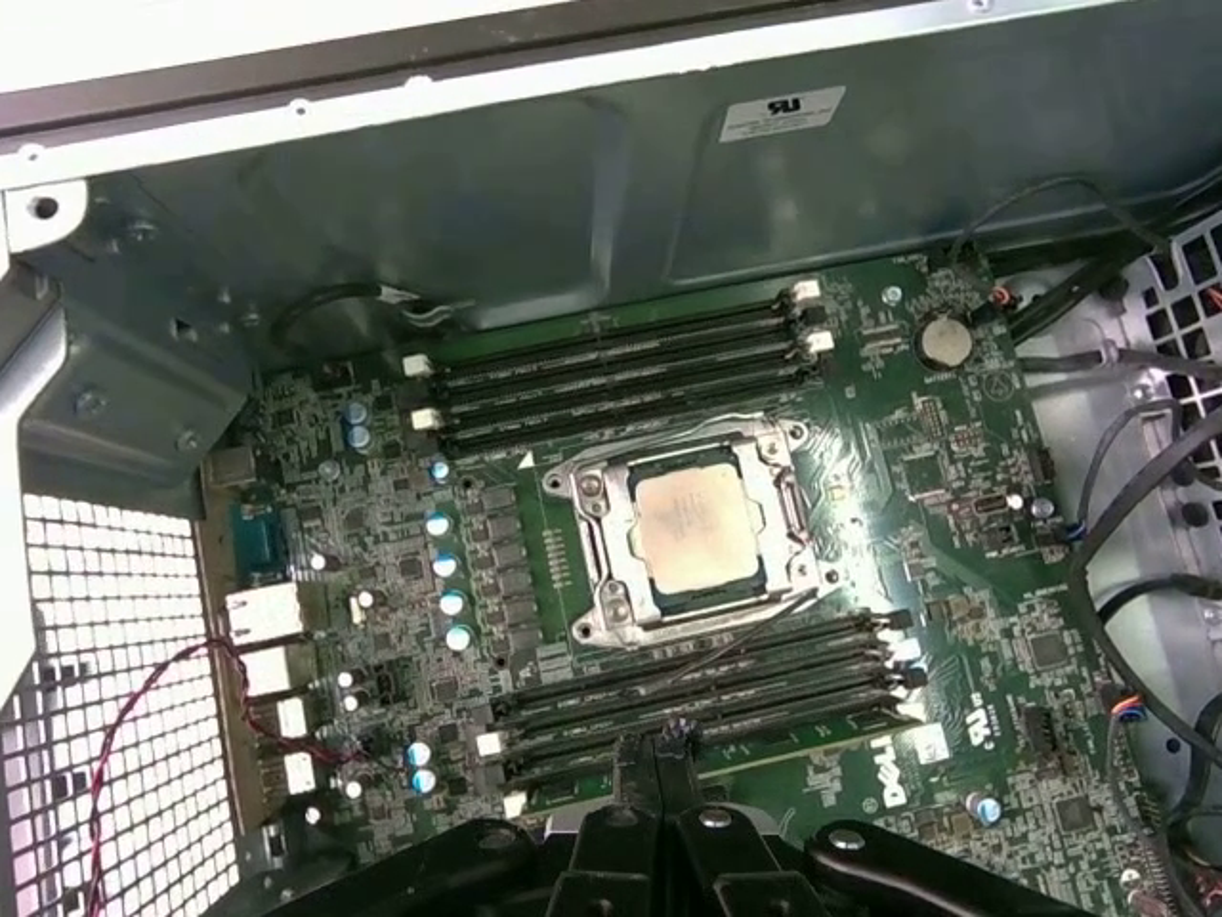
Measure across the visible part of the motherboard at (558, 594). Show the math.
Physical size ≈ 30.0 cm
Endpoints: (233, 602), (1064, 583)
Size in the image = √((1064 − 233)² + (602 − 583)²) = 831 px
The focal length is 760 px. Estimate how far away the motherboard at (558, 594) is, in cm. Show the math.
Distance from the camera = focal length × physical size ÷ size in the image = 760 × 30.0 ÷ 831 = 27.4 cm
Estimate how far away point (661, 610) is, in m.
0.277
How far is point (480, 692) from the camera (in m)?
0.273
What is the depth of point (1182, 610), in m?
0.301
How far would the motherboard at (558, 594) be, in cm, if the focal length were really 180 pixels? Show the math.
Distance from the camera = focal length × physical size ÷ size in the image = 180 × 30.0 ÷ 831 = 6.5 cm
